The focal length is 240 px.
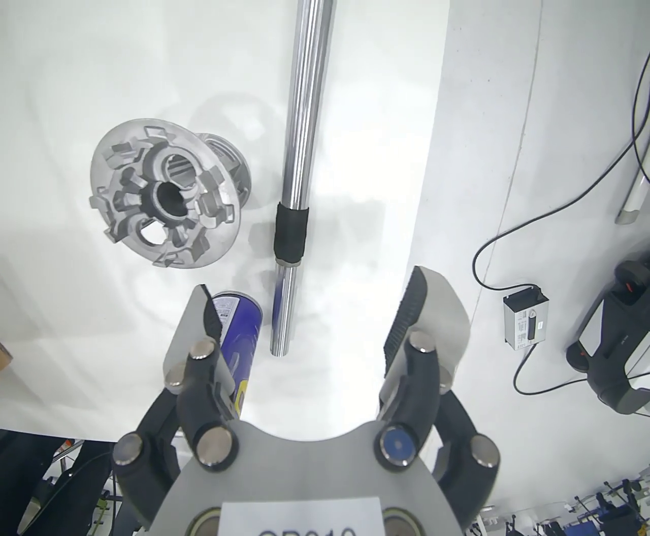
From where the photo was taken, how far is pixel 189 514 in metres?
0.049

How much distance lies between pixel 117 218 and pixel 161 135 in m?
0.038

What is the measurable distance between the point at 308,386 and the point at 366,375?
0.192ft

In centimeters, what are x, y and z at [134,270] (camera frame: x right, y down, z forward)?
(-13.4, 0.1, 17.6)

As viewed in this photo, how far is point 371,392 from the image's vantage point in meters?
0.247

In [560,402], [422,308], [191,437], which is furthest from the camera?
[560,402]

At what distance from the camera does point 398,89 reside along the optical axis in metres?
0.119

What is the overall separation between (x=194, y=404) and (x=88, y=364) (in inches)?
10.15

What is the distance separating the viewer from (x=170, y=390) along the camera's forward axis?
0.260ft

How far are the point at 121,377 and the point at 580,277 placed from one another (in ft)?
4.476

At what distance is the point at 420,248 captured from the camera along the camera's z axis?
821mm

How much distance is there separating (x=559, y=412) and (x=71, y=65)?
2116 millimetres

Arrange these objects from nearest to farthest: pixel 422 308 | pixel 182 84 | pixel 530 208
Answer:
1. pixel 422 308
2. pixel 182 84
3. pixel 530 208

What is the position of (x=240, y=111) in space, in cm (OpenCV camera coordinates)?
(-4.1, -8.2, 12.5)

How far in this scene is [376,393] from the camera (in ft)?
0.813

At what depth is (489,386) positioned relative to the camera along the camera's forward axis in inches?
45.94

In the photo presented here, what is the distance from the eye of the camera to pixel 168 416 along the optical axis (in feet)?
0.255

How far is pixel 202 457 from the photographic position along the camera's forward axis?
0.181 ft

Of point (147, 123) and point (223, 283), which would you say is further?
point (223, 283)

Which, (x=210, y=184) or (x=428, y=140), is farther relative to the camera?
(x=428, y=140)

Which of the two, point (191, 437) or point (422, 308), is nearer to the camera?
point (191, 437)

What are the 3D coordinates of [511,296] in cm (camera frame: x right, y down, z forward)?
(74.3, 10.2, 92.2)

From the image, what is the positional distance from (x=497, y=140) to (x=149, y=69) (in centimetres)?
86.0
